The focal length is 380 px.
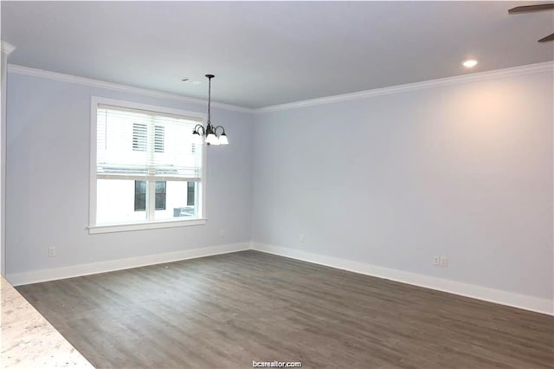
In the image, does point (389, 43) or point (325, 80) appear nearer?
point (389, 43)

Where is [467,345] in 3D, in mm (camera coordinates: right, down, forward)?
(1610, 1360, 3234)

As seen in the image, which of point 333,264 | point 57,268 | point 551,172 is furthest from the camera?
point 333,264

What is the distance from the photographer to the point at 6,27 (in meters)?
3.34

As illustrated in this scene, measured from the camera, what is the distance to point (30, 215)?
4762 mm

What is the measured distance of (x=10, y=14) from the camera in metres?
3.06

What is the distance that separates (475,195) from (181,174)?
14.3 feet

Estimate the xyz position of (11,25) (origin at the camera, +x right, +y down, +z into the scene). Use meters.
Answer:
(-2.30, -1.38, 3.31)

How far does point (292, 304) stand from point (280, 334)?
82 cm

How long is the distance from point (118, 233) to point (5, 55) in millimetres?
2645

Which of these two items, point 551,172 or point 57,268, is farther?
point 57,268

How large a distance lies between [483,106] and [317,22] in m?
2.60

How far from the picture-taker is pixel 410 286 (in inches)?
197

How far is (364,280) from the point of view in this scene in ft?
17.3

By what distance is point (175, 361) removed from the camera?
284cm

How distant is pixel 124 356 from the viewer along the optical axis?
2.90 metres

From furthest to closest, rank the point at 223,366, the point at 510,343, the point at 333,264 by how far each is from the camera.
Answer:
the point at 333,264
the point at 510,343
the point at 223,366

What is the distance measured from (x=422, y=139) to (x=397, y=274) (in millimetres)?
1861

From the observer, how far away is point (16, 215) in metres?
4.64

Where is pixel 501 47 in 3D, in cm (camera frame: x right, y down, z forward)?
(214, -130, 363)

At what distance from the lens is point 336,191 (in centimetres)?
600

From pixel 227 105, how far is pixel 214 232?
2.26 m

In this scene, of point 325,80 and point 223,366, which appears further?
point 325,80
